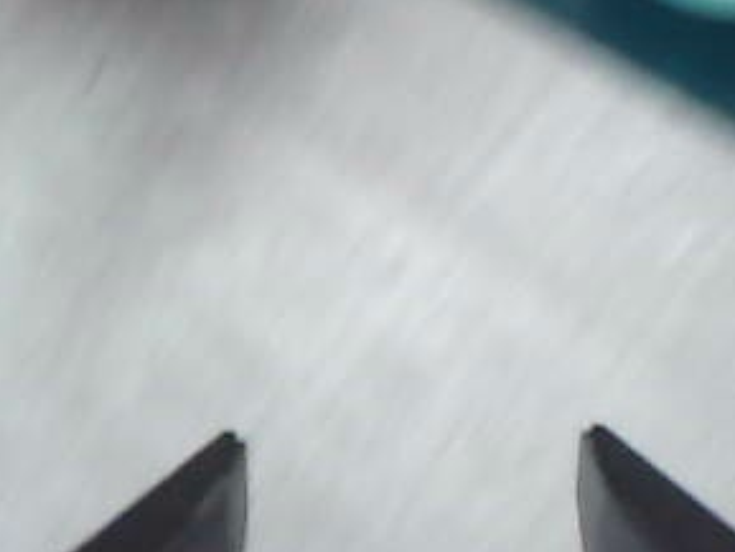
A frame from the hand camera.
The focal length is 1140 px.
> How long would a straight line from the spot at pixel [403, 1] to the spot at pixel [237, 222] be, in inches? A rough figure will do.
4 inches
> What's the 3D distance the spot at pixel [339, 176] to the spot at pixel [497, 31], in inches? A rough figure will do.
3 inches
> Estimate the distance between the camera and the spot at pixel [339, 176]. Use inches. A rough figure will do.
15 inches
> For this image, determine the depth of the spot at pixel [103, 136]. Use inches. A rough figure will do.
16 inches
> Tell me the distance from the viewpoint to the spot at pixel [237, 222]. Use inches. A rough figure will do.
15 inches
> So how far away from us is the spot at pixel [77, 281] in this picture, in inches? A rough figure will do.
15 inches
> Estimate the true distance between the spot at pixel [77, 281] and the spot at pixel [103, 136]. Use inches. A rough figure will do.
2 inches
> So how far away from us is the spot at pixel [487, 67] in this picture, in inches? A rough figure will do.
15 inches
